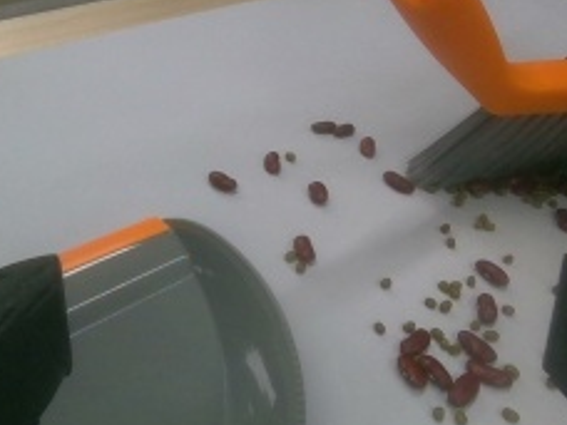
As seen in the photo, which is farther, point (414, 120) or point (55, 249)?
point (414, 120)

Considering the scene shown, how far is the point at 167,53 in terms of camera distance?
372 mm

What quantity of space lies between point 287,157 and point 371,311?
0.107m

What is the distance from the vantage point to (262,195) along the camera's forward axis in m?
0.273

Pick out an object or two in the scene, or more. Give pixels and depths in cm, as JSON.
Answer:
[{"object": "bristles", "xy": [540, 152], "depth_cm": 29.8}]

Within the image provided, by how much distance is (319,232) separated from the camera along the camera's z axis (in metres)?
0.259

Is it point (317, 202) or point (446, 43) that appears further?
point (317, 202)

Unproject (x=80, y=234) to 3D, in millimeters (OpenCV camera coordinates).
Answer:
(-91, 10, 237)

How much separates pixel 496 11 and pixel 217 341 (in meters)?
0.437

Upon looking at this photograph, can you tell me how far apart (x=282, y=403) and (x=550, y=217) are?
0.193 metres

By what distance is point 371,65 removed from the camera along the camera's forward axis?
1.293ft

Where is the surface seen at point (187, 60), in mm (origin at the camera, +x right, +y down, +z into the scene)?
(-65, -102, 368)

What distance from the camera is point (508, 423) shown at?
0.641ft

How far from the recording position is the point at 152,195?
262 millimetres

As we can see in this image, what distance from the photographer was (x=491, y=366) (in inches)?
8.22

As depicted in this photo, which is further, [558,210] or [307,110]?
[307,110]

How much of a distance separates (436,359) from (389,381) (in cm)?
2.4

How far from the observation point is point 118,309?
0.206 meters
